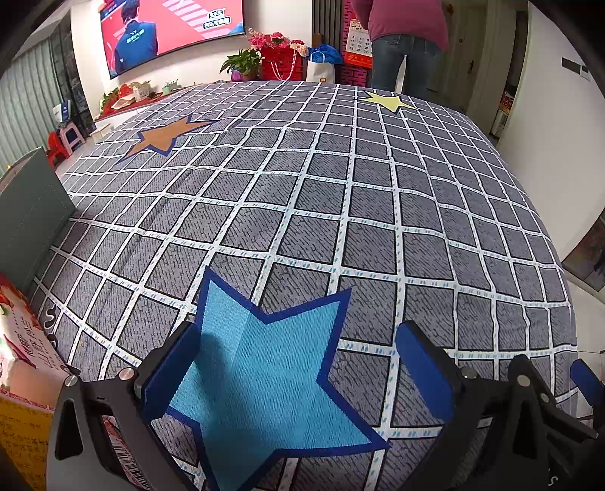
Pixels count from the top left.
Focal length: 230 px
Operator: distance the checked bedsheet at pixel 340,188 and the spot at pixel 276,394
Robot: 153 mm.
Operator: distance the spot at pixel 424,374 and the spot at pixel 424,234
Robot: 107 mm.
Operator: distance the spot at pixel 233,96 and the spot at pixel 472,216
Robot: 440 mm.
